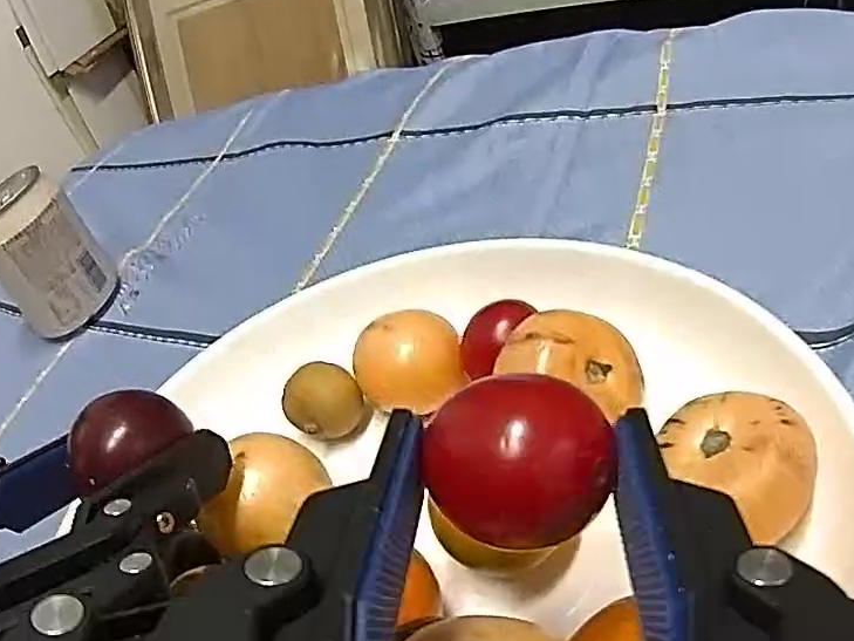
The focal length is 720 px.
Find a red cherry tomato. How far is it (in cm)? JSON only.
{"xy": [516, 452], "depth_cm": 10.7}
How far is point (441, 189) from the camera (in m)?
0.372
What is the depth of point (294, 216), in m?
0.392
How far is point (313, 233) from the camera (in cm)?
37.2
